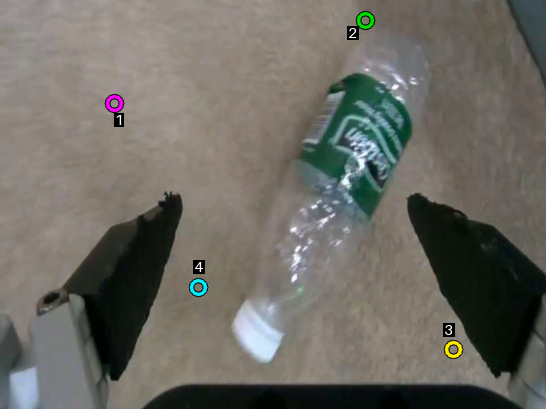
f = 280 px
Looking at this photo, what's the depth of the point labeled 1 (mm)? Roughly 202 mm.
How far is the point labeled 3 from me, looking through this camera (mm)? About 232 mm from the camera.
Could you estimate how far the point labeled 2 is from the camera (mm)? Close to 226 mm.
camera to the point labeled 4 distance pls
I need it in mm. That's 208 mm.
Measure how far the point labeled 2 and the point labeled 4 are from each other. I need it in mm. About 209 mm, straight-line.
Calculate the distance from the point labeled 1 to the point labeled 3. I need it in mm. Looks like 308 mm.
